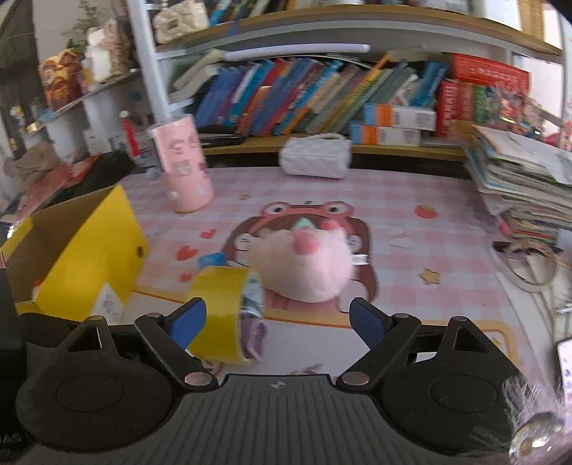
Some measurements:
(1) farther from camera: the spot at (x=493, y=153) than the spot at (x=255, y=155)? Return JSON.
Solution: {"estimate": false}
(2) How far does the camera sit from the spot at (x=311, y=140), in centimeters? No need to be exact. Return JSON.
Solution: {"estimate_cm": 49}
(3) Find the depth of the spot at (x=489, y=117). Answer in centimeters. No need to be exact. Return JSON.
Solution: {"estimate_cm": 38}
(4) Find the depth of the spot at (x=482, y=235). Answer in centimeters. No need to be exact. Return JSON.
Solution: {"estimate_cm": 30}
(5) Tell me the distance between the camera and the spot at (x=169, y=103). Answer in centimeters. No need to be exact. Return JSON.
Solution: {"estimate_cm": 57}
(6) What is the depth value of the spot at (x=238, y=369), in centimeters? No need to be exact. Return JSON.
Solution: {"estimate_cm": 22}
